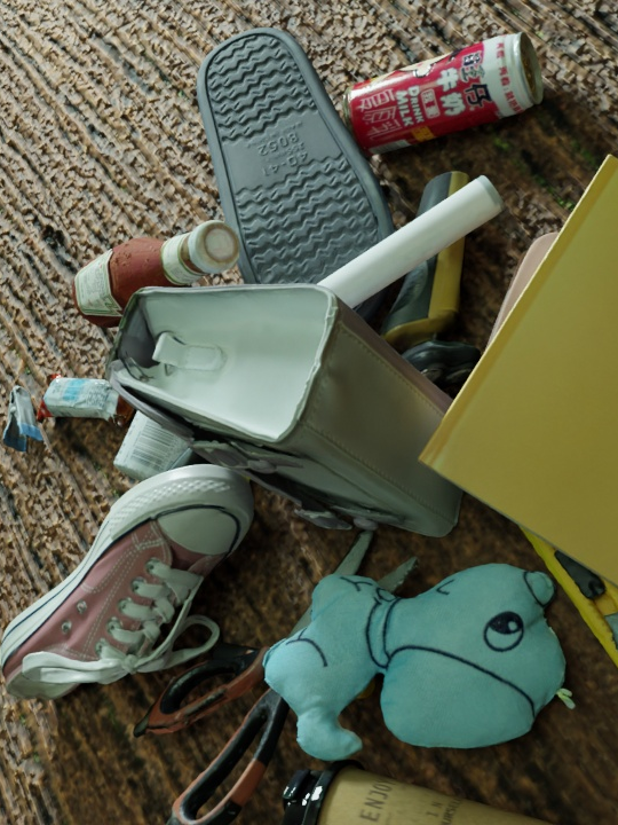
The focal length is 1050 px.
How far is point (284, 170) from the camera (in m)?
0.722
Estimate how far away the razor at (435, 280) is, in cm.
69.7
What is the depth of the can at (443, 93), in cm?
74.4
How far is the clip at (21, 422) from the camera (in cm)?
87.6
